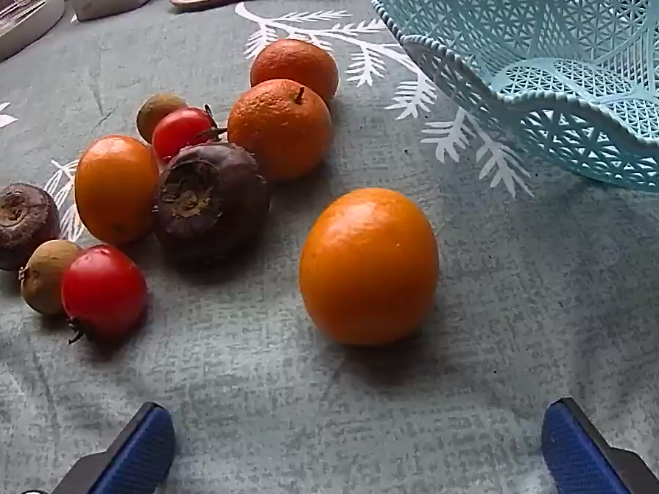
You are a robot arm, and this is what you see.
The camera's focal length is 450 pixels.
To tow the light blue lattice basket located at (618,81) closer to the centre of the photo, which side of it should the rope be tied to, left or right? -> left
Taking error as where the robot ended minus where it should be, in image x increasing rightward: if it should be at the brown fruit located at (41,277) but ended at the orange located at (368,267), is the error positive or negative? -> positive
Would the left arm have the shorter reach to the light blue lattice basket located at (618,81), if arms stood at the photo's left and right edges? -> no
